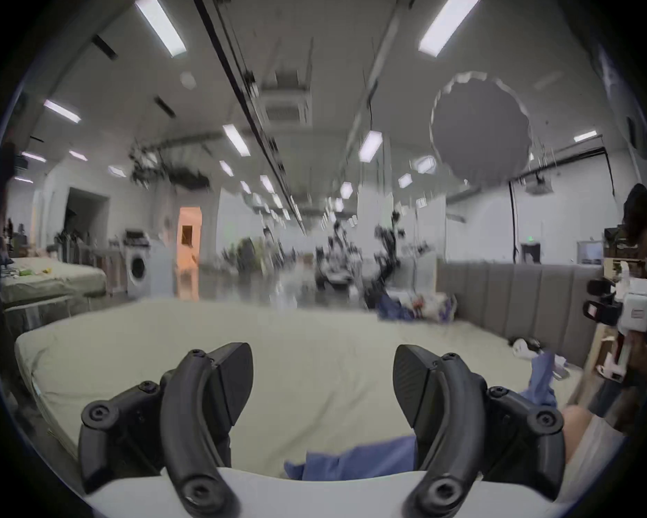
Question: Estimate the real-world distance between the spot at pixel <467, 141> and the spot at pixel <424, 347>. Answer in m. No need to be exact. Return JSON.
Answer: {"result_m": 1.40}

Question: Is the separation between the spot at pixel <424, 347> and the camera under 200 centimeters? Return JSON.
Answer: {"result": true}

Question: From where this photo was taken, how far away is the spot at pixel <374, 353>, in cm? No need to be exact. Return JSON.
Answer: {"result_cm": 71}

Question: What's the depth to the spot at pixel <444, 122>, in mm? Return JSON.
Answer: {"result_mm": 1087}

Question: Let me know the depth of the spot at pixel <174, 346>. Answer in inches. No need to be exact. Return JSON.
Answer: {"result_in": 21}

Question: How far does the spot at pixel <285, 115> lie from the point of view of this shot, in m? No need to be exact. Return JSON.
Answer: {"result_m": 2.90}

